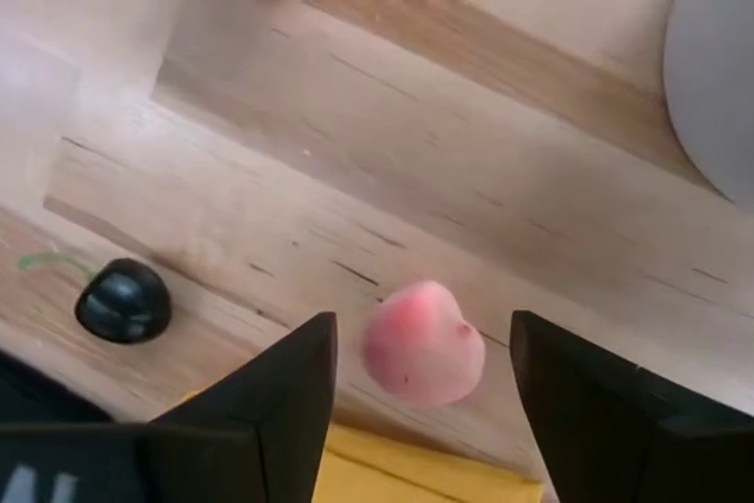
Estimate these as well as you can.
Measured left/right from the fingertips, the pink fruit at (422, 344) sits 1 mm to the left.
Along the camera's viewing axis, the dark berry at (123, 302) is 128 mm out.
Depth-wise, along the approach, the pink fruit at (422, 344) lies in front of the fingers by 8 mm.
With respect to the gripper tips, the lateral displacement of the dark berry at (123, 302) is 85 mm to the left.
